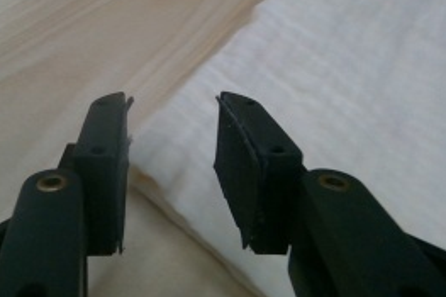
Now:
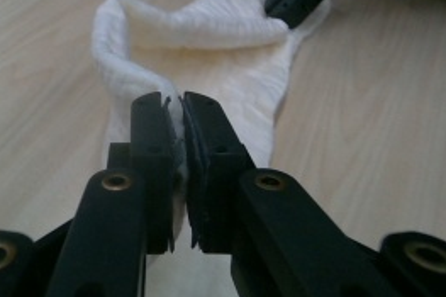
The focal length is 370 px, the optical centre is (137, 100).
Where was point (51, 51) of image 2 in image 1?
out of view
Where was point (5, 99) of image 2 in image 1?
[152, 16]
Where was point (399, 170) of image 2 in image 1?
out of view
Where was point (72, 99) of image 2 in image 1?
[228, 29]
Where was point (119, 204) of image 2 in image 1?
on the gripper
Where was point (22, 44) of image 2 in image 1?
out of view
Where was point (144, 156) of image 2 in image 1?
on the gripper
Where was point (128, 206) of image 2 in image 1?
on the gripper
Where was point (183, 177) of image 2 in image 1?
on the gripper
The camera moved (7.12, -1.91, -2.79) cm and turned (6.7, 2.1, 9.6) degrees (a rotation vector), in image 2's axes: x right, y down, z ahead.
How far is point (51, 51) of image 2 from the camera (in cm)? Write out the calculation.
Match in image 1: out of view, so can't triangulate
Depth by eye ≈ 23.7 cm
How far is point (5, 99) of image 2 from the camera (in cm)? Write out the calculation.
Match in image 1: (152, 16)
Lens distortion: small
Without the rotation = (152, 16) rotated by (-6.7, -2.1, -9.6) degrees = (128, 60)
Shift in x = 128 - 5 = 123 px
Pixels from centre = 128 - 137 = -9 px
Depth = (focal length · move right - pixels from centre · move ahead) / shift = (370 · 7.12 - (-9) · (-2.79)) / 123 = (2634.4 - 25.11) / 123 = 2609.29 / 123 = 21.2 cm
